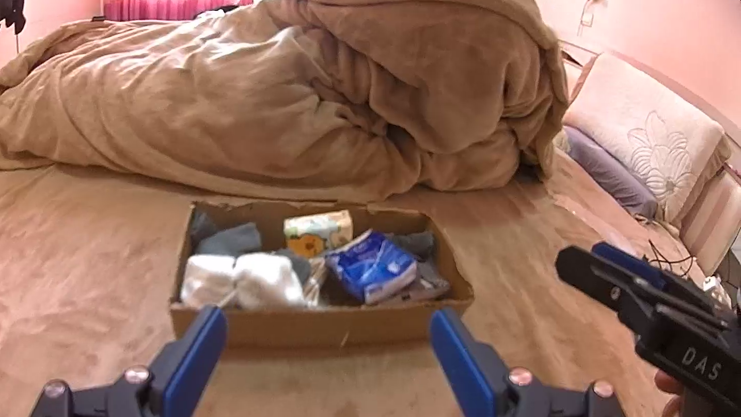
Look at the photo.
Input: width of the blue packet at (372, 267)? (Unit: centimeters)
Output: 5.9 centimeters
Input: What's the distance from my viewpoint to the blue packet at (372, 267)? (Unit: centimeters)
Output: The blue packet at (372, 267) sits about 25.9 centimeters away.
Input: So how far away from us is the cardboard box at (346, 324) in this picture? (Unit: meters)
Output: Somewhere near 0.237 meters.
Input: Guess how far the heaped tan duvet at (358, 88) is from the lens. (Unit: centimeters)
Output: It's 41.5 centimeters away.
